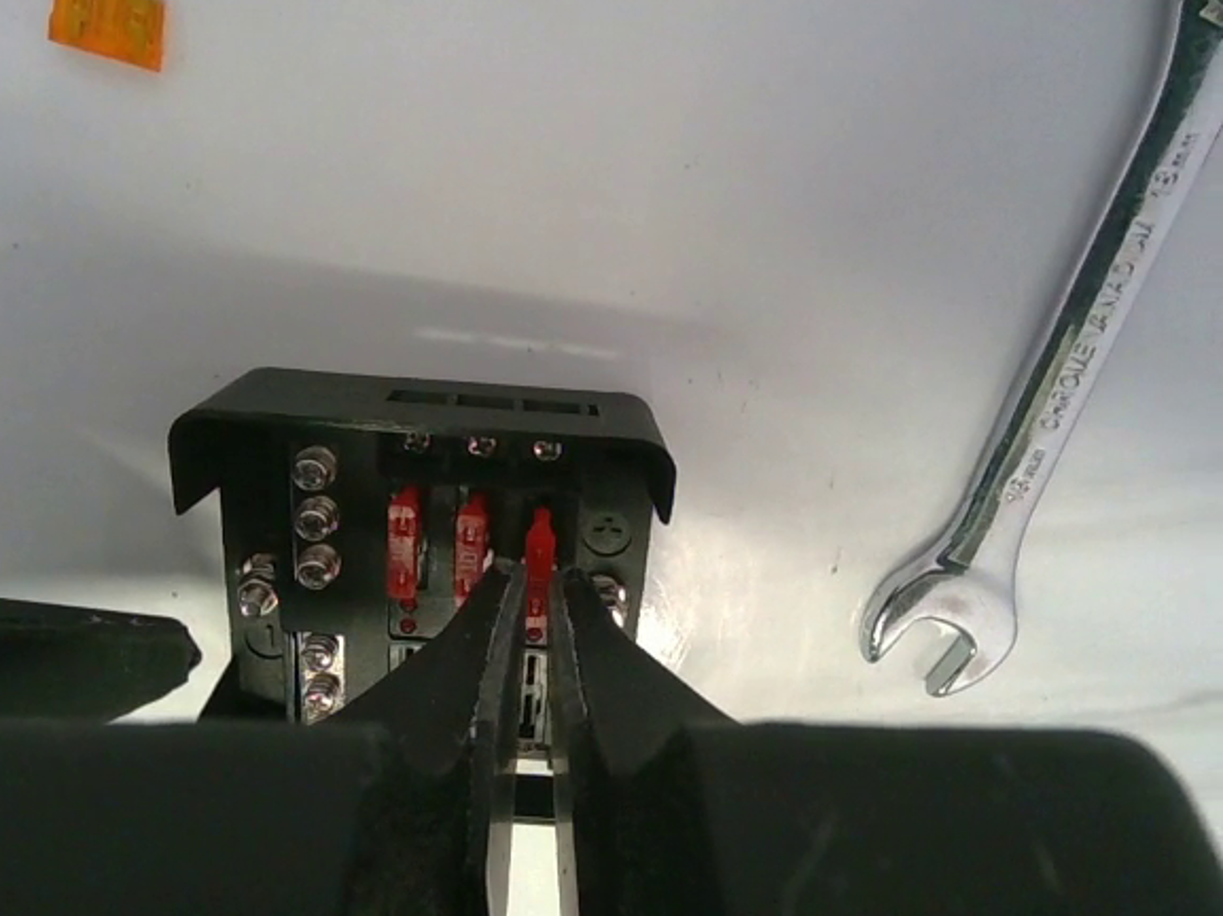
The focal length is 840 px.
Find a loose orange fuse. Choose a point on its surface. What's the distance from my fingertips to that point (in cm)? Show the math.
Where the fingertips would meet: pixel (519, 586), depth: about 14.9 cm
Loose orange fuse: pixel (104, 15), depth: about 14.5 cm
Forward = object depth - fingertip depth = 14.5 - 14.9 = -0.4 cm
Right of the fingertips: about -7.3 cm
Down from the fingertips: about -10.1 cm
Total distance = sqrt(forward^2 + right^2 + down^2) = sqrt((-0.4)^2 + (-7.3)^2 + (-10.1)^2) = 12.5 cm
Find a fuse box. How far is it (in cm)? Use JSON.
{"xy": [238, 425], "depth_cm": 14.4}
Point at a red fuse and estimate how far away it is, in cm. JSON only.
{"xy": [539, 539], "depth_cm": 15.1}
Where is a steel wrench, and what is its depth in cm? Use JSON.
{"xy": [1054, 376], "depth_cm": 16.7}
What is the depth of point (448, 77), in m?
0.15
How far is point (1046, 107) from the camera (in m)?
0.15
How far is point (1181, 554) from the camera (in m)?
0.18
